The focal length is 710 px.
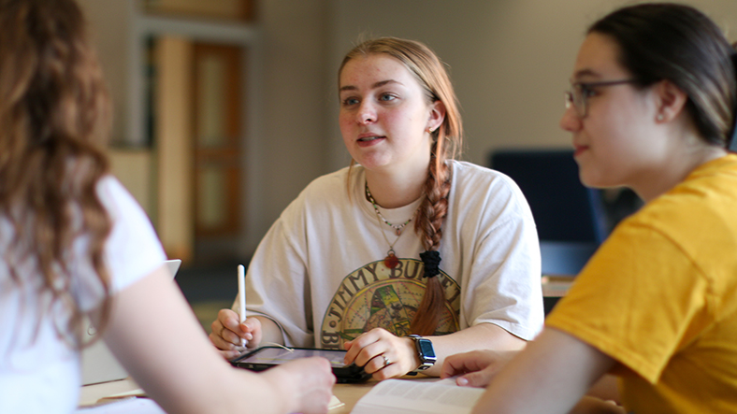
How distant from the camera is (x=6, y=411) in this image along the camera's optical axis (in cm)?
77

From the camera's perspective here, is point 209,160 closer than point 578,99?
No

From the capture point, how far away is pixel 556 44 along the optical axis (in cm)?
526

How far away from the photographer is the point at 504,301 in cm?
154

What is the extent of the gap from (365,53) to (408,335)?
28.0 inches

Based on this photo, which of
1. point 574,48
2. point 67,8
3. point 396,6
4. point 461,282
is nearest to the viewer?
point 67,8

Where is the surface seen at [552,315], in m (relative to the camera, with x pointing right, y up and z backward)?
(0.23, -0.14, -0.91)

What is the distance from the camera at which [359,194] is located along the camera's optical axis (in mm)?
1824

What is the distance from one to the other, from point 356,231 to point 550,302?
567 mm

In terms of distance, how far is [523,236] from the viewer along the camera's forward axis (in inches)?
63.5

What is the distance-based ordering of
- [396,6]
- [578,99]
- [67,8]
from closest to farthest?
[67,8], [578,99], [396,6]

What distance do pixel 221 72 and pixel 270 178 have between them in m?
1.26

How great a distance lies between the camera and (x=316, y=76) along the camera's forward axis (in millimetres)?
7855

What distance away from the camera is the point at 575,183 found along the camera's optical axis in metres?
2.96

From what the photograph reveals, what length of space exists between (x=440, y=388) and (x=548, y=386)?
12.7 inches

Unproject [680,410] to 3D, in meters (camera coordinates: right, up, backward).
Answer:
(0.40, -0.26, -0.93)

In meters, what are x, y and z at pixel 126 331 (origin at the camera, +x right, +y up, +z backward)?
(-0.28, -0.14, -0.82)

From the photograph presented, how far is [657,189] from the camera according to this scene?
102 centimetres

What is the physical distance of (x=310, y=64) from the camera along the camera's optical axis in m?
7.82

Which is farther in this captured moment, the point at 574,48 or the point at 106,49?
the point at 106,49

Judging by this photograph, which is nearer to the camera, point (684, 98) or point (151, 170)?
point (684, 98)

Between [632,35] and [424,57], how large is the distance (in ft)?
2.83

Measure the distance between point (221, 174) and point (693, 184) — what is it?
288 inches
